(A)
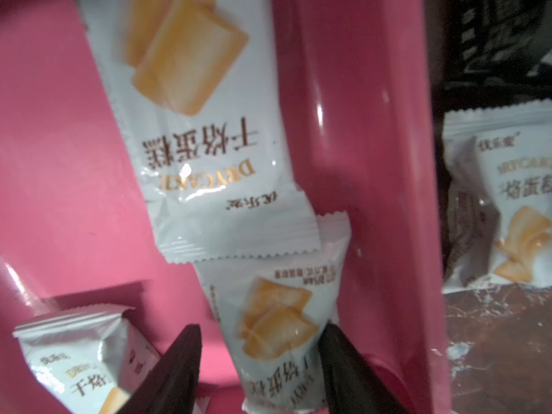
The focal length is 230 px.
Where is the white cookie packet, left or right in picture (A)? right
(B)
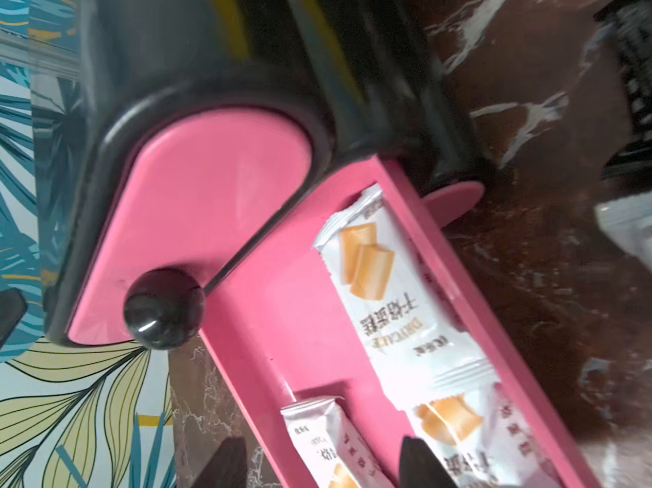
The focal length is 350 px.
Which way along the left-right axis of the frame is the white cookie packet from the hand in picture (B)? right
